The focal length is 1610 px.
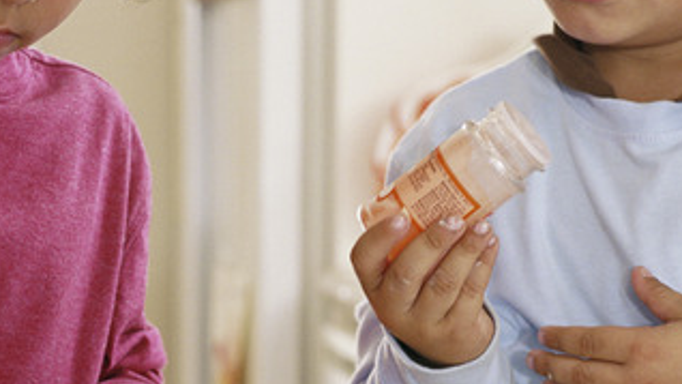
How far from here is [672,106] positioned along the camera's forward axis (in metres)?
1.08

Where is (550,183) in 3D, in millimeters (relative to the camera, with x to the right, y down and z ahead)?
(143, -6, 1101)

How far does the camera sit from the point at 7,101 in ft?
3.85

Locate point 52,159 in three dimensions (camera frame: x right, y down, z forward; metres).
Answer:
(-0.21, -0.02, 1.17)

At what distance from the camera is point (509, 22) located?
8.31ft

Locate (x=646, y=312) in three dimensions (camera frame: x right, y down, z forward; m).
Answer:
(0.20, 0.08, 1.05)

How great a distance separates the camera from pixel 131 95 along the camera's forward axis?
12.2 feet

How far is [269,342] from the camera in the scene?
2.77m

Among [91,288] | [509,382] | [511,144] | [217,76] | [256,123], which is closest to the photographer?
[511,144]

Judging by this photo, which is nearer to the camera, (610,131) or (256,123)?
(610,131)

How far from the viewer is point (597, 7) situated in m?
1.03

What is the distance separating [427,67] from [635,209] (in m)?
1.46

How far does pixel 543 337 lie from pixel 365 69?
1.56m

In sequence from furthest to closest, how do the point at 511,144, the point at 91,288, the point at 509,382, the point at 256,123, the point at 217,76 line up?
1. the point at 217,76
2. the point at 256,123
3. the point at 91,288
4. the point at 509,382
5. the point at 511,144

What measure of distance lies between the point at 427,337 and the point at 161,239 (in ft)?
9.51

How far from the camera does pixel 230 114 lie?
10.5 ft

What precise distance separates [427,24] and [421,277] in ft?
5.34

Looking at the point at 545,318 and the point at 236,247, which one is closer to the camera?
the point at 545,318

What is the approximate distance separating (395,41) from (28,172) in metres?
1.41

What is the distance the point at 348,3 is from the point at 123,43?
51.5 inches

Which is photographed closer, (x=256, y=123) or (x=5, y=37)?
(x=5, y=37)

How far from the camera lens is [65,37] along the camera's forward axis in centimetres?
364

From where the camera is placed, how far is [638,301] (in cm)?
105
